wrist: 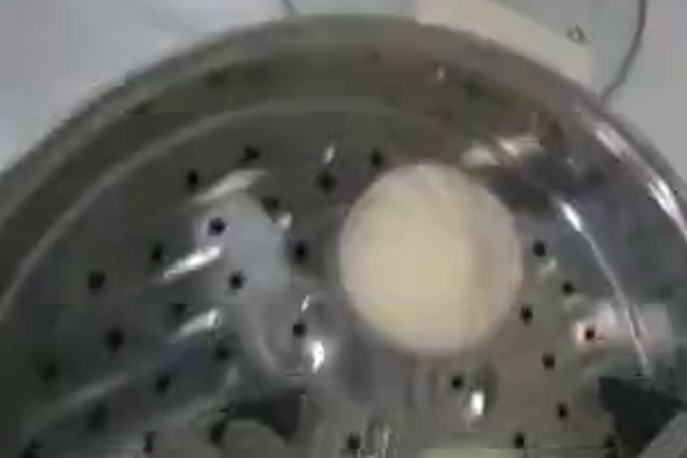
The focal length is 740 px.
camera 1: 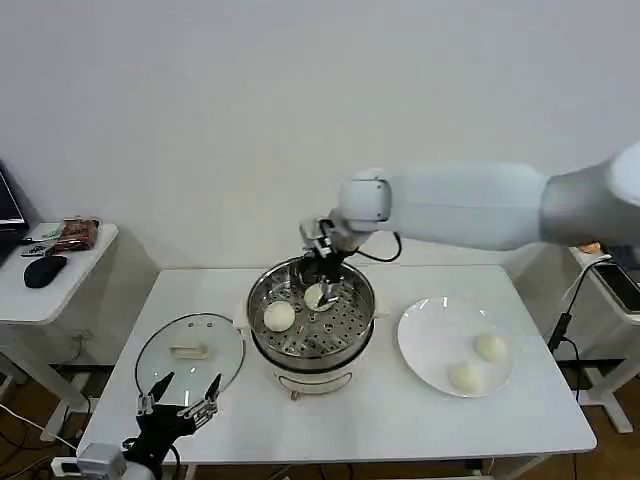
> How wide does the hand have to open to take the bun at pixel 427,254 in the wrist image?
7.1 cm
